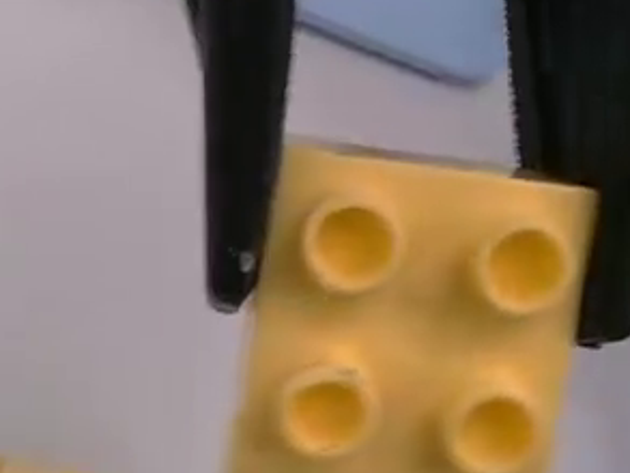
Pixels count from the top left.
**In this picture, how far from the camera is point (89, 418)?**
~12.2 in

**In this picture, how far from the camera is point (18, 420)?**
~11.7 in

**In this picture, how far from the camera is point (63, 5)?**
~17.1 in

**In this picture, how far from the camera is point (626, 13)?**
~3.4 in

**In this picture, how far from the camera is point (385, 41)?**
~19.8 in

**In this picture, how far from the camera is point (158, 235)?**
~14.6 in

